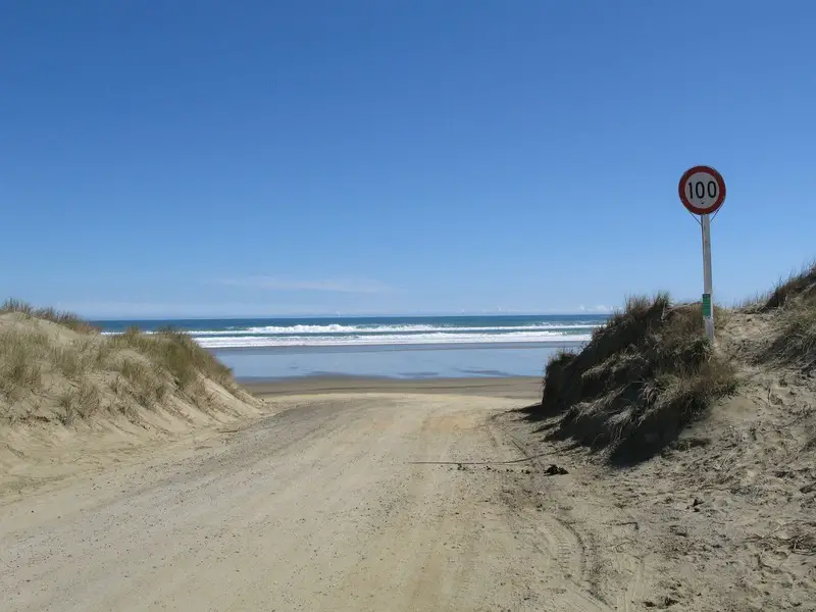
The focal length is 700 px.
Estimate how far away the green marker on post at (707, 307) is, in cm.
946.1
